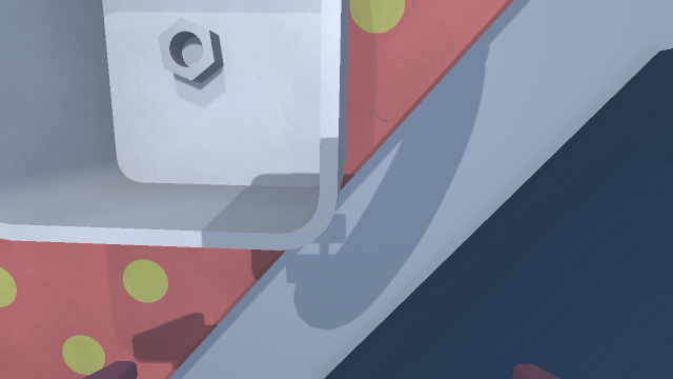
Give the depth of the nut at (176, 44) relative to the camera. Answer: 14.5 centimetres.
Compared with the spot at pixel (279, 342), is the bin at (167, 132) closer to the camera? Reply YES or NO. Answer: YES.
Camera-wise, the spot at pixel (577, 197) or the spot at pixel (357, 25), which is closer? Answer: The spot at pixel (357, 25).
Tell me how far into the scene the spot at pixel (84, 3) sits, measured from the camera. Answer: 13.9 centimetres.
